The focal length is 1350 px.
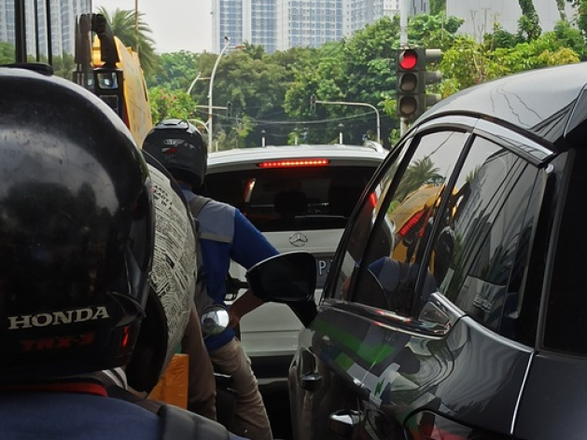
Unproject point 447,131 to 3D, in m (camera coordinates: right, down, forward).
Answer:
(0.37, -0.21, 3.22)

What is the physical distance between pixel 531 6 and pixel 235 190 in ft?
224

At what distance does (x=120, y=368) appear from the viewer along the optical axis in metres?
1.96

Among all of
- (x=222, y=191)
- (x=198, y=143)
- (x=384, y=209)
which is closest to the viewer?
(x=384, y=209)

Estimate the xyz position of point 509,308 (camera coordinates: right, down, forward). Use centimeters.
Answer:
(37, 15, 231)

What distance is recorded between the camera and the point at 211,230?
5060 mm

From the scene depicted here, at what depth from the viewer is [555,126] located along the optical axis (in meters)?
2.38

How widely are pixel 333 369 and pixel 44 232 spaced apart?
1.92 metres

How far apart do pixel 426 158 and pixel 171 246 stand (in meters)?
1.38

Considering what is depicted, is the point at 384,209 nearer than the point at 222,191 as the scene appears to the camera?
Yes

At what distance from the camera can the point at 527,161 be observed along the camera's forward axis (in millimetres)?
2456

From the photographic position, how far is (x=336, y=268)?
14.1 ft

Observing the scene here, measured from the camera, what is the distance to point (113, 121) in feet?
5.70

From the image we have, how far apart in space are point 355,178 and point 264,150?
604mm

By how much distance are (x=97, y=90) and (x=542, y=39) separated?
56890mm

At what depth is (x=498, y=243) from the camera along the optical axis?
2.47m

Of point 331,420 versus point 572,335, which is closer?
point 572,335

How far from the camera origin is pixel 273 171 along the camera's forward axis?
820cm

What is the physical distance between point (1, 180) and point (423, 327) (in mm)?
1358

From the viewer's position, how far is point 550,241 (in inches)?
90.3

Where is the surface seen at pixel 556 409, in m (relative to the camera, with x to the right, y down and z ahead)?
(0.40, 0.29, 2.04)

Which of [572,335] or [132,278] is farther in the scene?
[572,335]

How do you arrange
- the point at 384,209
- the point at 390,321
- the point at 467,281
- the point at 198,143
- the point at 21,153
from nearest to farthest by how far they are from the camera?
the point at 21,153
the point at 467,281
the point at 390,321
the point at 384,209
the point at 198,143
